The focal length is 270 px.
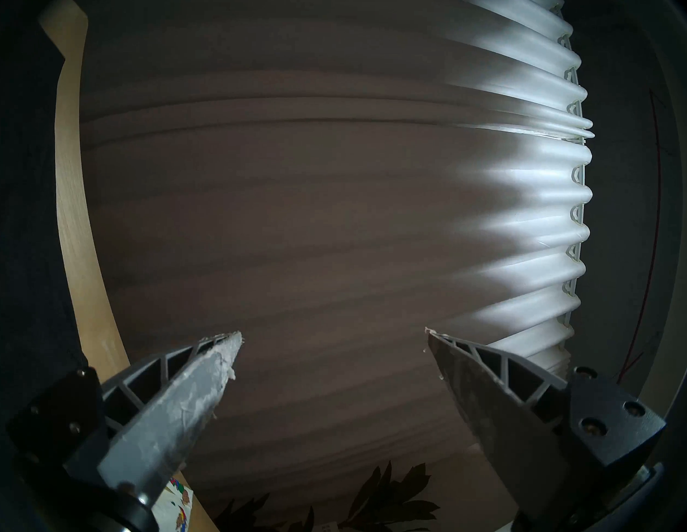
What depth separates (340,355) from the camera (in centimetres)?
108.5

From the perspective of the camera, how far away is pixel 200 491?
102.5 cm

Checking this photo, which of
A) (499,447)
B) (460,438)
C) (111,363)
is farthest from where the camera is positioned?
(460,438)

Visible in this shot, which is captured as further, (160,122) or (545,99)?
(545,99)

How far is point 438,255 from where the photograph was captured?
1.127 meters

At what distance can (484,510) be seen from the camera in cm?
111.5

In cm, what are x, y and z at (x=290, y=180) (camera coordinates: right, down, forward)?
(-17.8, -28.9, 87.6)

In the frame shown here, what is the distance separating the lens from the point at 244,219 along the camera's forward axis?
0.858m

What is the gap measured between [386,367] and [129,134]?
126.3cm

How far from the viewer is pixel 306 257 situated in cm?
96.8

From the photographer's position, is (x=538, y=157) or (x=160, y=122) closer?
(x=160, y=122)

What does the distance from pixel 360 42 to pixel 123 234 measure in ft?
3.287

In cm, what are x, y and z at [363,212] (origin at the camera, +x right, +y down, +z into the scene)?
(7.6, -19.9, 97.8)

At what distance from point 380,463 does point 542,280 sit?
131.7 centimetres

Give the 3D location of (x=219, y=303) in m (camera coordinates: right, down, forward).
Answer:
(-0.429, 0.130, 0.894)

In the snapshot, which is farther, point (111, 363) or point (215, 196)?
point (215, 196)

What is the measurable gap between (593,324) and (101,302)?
2.269 meters

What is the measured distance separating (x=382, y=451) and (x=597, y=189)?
6.356 feet

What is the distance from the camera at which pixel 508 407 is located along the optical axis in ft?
0.204

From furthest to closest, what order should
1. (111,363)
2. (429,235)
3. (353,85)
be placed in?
(429,235)
(353,85)
(111,363)

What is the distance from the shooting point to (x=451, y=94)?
95.0cm

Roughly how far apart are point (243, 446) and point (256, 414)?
6.67 inches

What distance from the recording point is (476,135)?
1044mm
